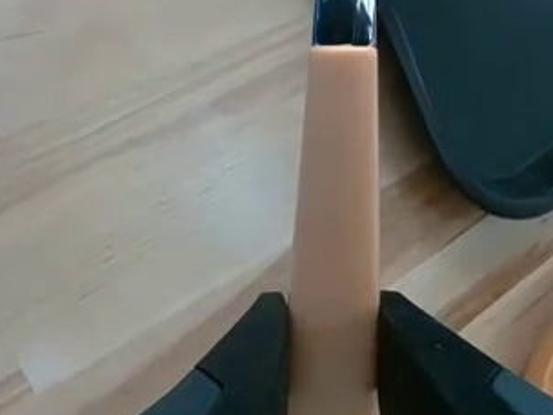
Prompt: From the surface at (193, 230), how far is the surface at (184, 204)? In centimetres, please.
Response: 1.1 cm

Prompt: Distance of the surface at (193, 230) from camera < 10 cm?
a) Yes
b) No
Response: b) No

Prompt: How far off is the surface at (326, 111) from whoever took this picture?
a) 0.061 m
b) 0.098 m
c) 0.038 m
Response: b) 0.098 m

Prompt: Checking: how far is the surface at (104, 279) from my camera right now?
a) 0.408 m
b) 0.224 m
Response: b) 0.224 m

